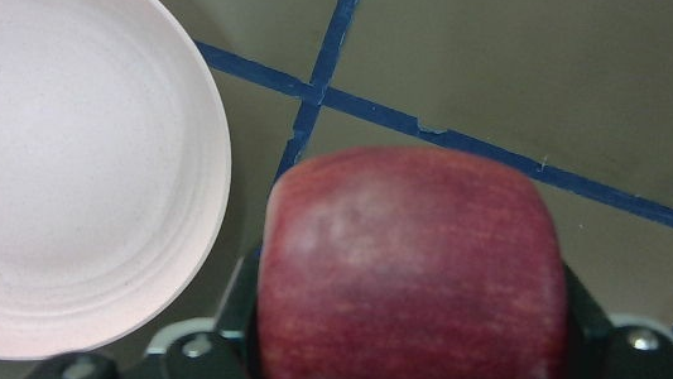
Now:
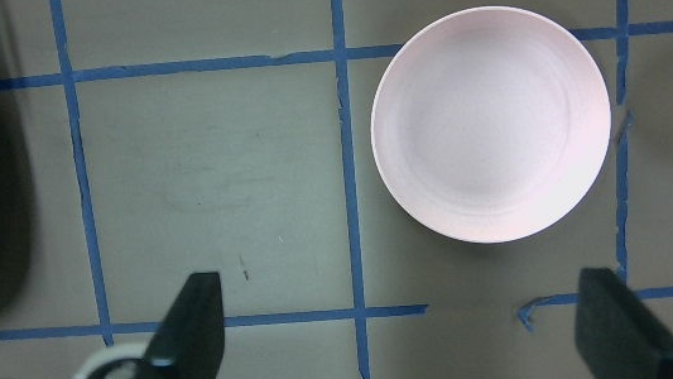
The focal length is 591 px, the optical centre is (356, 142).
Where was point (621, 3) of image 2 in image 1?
[330, 48]
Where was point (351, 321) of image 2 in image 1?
out of view
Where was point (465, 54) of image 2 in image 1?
[36, 16]
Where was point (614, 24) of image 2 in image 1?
[306, 76]
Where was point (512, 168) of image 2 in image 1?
[56, 234]
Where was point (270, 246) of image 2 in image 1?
out of view
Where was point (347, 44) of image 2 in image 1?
out of view
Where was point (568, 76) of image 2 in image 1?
[193, 125]
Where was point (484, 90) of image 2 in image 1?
[52, 89]
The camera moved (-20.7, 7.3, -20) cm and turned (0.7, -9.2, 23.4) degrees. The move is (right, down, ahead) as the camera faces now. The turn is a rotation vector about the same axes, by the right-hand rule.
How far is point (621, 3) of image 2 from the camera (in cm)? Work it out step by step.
Same point in image 1: (330, 48)
Lens distortion: small
Corrected for the turn = (330, 48) rotated by (-0.7, 9.2, -23.4) degrees = (389, 54)
Shift in x = 389 - 621 = -232 px
Pixels from centre = 389 - 356 = 33 px
Depth = (focal length * move right - pixels from centre * move ahead) / shift = (591 * (-20.7) - 33 * (-20)) / (-232) = (-12233.7 - (-660)) / (-232) = -11573.7 / (-232) = 49.9 cm
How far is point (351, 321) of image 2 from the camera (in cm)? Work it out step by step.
Same point in image 1: out of view, so can't triangulate
Depth ~ 54.6 cm
